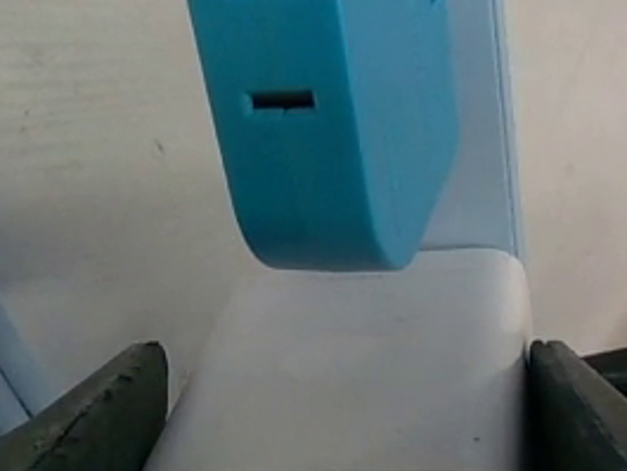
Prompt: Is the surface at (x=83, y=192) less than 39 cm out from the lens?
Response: yes

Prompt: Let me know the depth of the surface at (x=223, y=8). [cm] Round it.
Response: 10

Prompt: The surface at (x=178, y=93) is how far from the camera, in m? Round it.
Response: 0.27

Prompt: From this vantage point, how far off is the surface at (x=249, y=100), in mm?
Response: 104

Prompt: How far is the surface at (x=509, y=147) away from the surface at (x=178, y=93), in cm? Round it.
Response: 14

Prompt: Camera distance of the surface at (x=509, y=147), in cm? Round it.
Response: 15

